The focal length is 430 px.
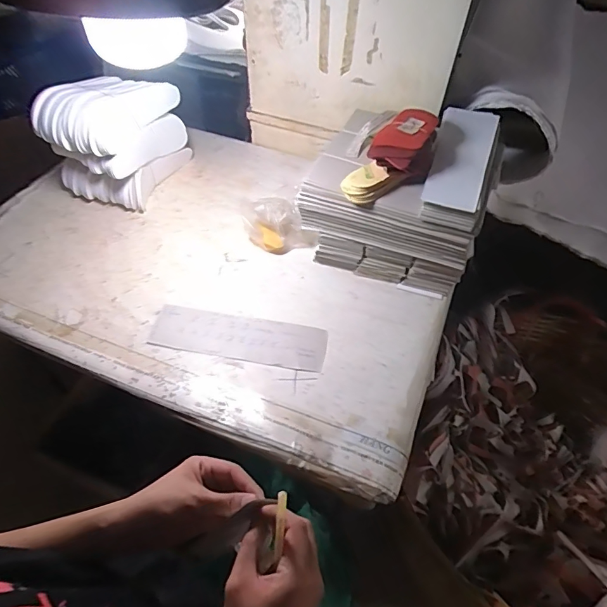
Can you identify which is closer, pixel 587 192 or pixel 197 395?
pixel 197 395

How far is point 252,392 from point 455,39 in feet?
2.487

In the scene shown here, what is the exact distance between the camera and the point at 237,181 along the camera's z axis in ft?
3.732

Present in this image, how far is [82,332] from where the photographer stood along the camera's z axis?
833 mm

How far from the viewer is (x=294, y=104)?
42.28 inches

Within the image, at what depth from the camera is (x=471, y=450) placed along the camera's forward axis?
1.146 meters

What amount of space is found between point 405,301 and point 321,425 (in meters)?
0.314

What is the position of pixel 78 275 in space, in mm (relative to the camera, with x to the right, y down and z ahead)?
(-480, -59, 927)

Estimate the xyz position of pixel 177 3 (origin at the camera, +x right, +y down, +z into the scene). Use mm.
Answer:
(-124, -295, 427)

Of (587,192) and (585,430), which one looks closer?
(587,192)

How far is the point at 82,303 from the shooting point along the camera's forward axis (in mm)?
879

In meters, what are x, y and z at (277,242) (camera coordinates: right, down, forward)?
(-0.058, -0.134, 0.951)

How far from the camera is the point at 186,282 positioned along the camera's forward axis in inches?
35.38

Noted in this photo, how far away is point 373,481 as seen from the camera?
2.116 feet

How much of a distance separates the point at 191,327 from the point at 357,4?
27.71 inches

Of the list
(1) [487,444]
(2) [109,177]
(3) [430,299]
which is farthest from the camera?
(1) [487,444]

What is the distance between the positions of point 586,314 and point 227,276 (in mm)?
953

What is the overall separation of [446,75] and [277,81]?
398 mm

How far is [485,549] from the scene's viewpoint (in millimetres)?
1041

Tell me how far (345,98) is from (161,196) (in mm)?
499

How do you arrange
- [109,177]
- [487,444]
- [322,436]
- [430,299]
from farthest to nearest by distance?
[487,444] > [109,177] > [430,299] > [322,436]

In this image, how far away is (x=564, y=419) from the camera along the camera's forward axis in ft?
4.133

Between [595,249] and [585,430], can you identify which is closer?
[595,249]
